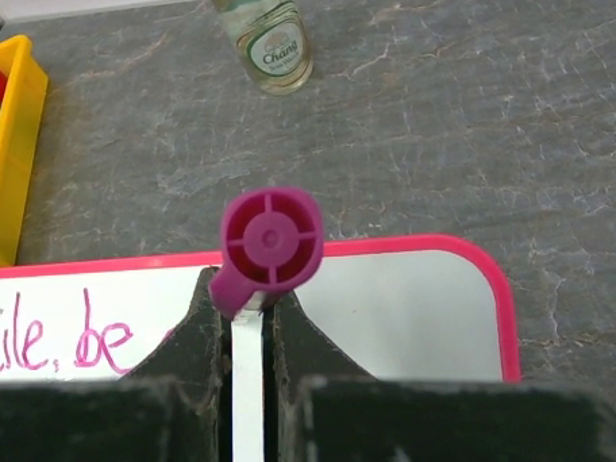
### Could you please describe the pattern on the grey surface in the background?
It has a marbled, stone-like pattern with thin, lighter veins running across it.

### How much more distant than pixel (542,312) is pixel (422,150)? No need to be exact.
3 inches more distance.

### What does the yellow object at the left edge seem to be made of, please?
It seems to be made of plastic.

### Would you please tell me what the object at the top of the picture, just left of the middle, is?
It is a clear bottle with a green and white label that reads "Chang".

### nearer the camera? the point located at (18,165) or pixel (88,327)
Pixel (88,327).

